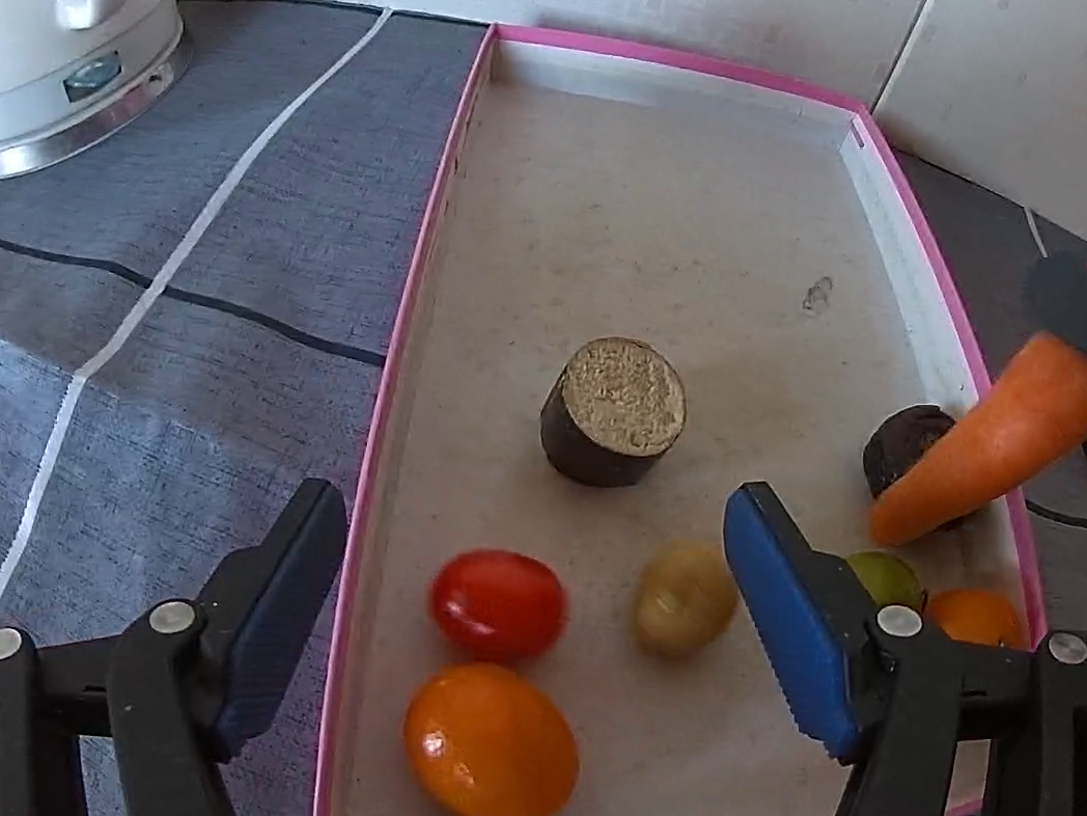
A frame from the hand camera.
Question: For an observer opposite the camera and looking at it, does the kiwi appear to the right of the tangerine at column 972, row 617?
(A) no
(B) yes
Answer: B

Question: Which way should a virtual pan shift the view, left or right, so that the carrot drifts toward the edge?
(A) left
(B) right
Answer: A

Question: Suppose a gust pushed the kiwi leftward in the camera's view. Would that bring it nearer to the red tomato at column 498, row 603 side to side?
(A) yes
(B) no
Answer: A

Question: Scanning the image from right to left, is the red tomato at column 498, row 603 passed before the carrot?
(A) no
(B) yes
Answer: A

Question: Would panning the wrist camera slightly right bring the tangerine at column 972, row 617 nearer the image centre?
(A) no
(B) yes
Answer: B

